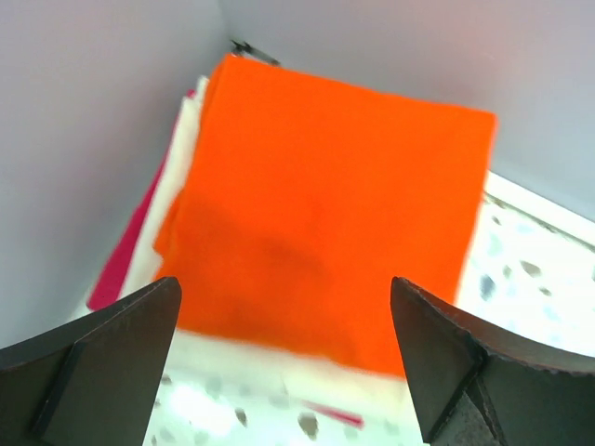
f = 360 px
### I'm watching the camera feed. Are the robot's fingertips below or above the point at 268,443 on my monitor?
The robot's fingertips appear above the point at 268,443 in the image.

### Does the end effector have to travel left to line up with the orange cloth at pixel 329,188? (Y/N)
N

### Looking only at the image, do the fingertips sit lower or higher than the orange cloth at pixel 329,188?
The fingertips are lower in the image.

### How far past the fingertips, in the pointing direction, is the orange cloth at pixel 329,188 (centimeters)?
It's 12.0 cm.

